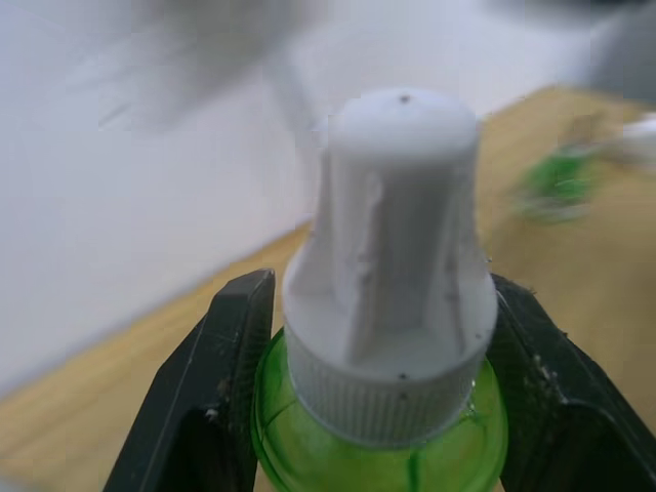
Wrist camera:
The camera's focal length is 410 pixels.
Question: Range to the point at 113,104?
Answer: Looks like 9.0 inches.

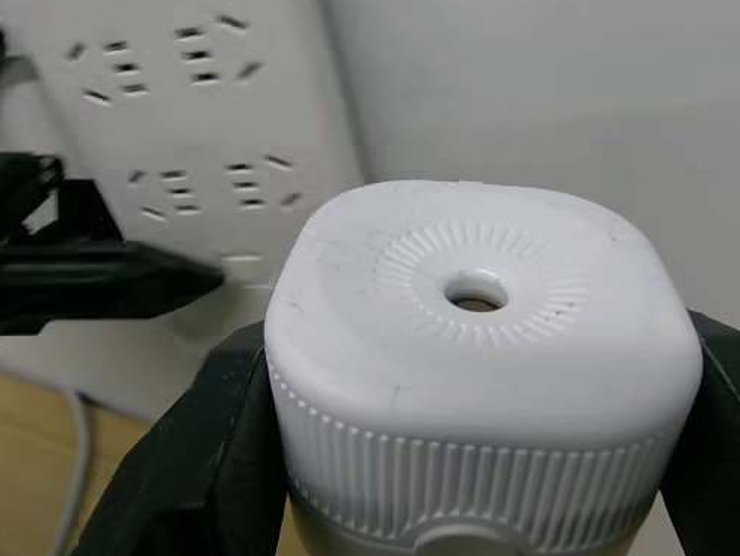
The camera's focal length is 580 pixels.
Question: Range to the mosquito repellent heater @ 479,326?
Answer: Looks like 2.8 inches.

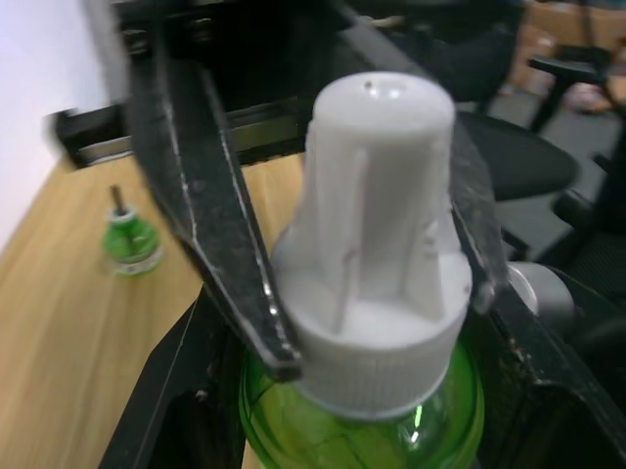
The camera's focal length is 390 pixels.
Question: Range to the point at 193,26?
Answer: Looks like 3.3 inches.

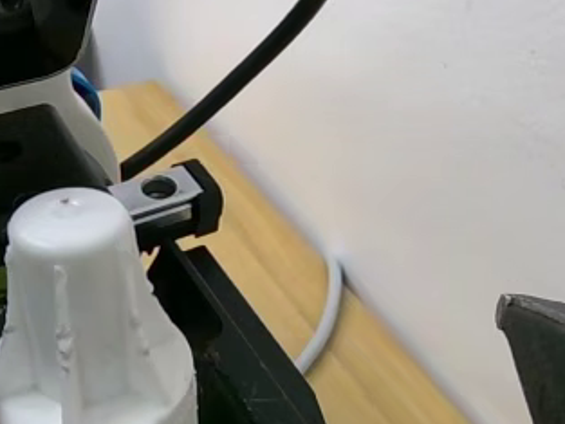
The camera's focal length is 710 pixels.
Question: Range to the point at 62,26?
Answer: Looks like 4.2 inches.

